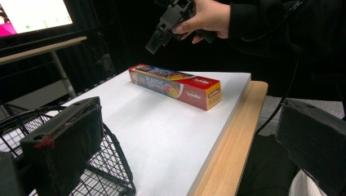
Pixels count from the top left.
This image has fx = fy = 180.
### Where along the depth axis is the spot at (162, 21), counting from the camera? Answer in a sentence.
It's roughly 35.0 cm from the lens.

### I want to know how far the spot at (320, 26) is from the camera. Answer in a sentence.
The spot at (320, 26) sits about 26.8 cm away.

### Not the pixel distance, the real one: how far is the spot at (213, 12) from the spot at (161, 37)? Answer in a sentence.
My estimate is 11.1 cm.

### Please tell me the depth of the spot at (34, 167) as seen from the camera. Tell me briefly.
5.5 cm.

